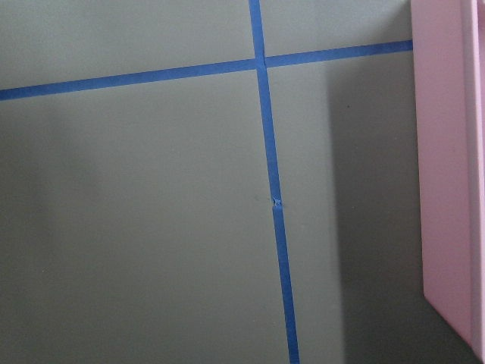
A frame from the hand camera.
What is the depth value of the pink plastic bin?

About 26.4 centimetres.

